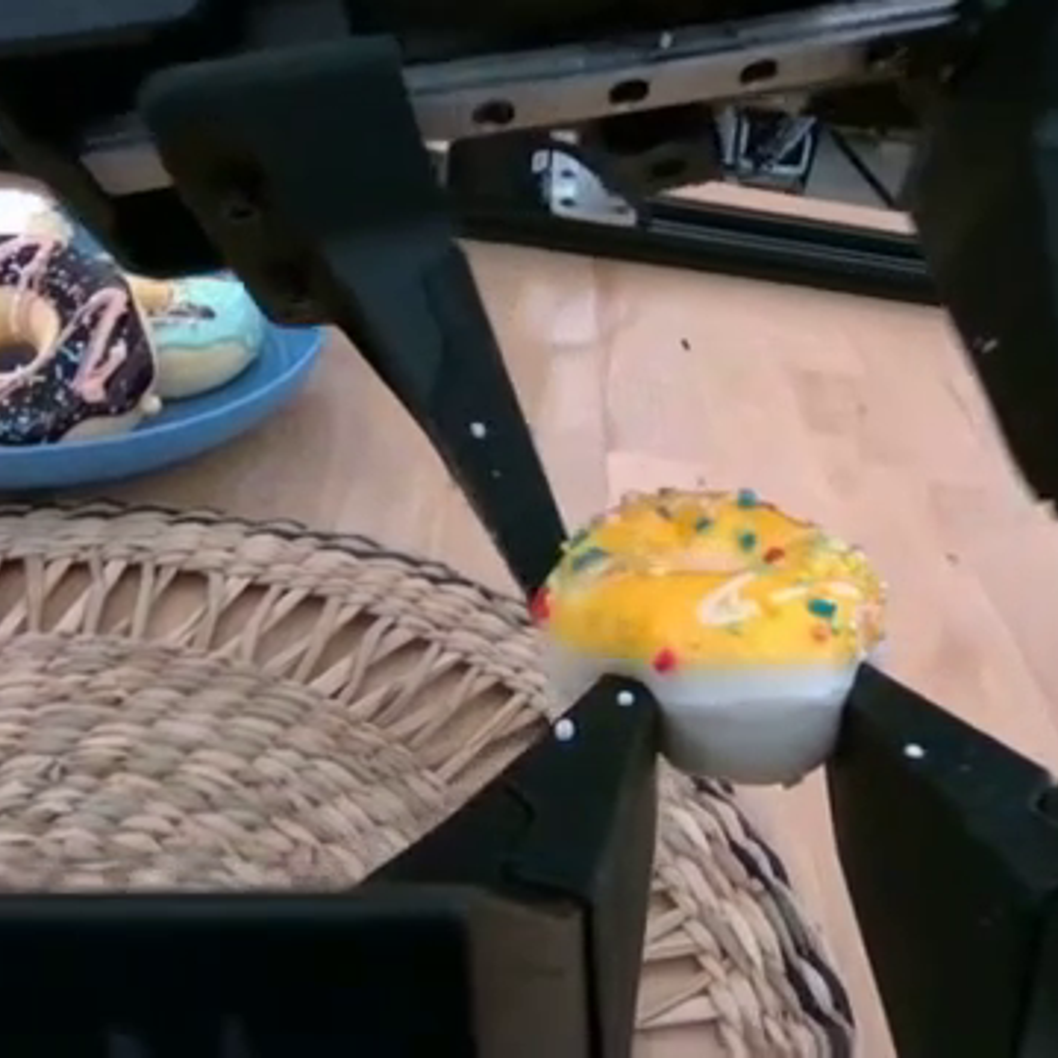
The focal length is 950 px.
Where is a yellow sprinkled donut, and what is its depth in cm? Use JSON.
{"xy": [706, 598], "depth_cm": 9.5}
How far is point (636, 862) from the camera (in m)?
0.077
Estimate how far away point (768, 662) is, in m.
0.092
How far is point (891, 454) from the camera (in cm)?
42.4
